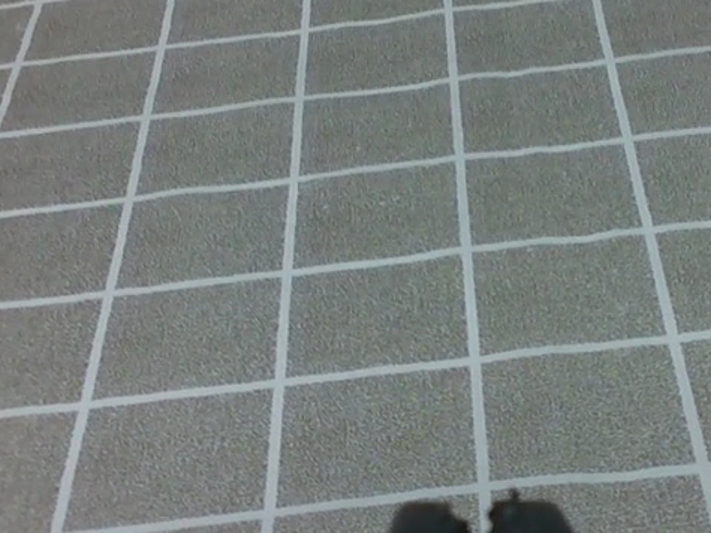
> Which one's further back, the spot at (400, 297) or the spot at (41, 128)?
The spot at (41, 128)
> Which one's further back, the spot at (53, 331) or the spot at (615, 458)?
The spot at (53, 331)
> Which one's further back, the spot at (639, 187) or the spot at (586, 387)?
The spot at (639, 187)
